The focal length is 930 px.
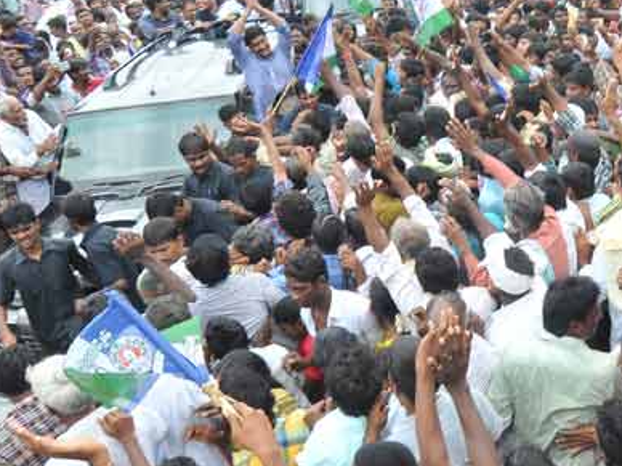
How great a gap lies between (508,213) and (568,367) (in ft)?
4.14

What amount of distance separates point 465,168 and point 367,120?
144 cm

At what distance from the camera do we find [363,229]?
510 cm

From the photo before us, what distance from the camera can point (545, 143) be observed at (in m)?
6.32

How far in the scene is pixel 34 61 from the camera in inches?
543

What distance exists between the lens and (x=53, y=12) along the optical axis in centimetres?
1881

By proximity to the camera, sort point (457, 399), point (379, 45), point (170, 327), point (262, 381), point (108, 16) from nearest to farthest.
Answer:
point (457, 399), point (262, 381), point (170, 327), point (379, 45), point (108, 16)

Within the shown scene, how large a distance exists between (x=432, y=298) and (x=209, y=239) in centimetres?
126

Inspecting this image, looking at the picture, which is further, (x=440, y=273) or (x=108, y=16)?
(x=108, y=16)

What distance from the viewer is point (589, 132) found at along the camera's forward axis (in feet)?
18.5

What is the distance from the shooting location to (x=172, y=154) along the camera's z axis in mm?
8145

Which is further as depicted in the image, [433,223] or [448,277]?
[433,223]

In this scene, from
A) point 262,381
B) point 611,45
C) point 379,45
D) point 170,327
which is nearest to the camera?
point 262,381

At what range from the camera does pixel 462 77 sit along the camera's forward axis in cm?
723

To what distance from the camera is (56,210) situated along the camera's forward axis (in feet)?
26.8

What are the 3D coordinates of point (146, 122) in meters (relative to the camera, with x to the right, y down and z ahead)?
(-1.39, -0.96, 8.40)

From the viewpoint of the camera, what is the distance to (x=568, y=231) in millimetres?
4639

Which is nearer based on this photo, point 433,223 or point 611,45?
point 433,223

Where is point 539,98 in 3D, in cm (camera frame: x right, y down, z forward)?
(173, -103, 688)

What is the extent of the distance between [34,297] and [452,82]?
3813mm

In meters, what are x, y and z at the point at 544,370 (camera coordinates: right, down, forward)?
(0.82, 0.49, 3.20)

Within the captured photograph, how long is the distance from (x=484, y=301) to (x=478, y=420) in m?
1.34

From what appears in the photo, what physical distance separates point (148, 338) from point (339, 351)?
2.36ft
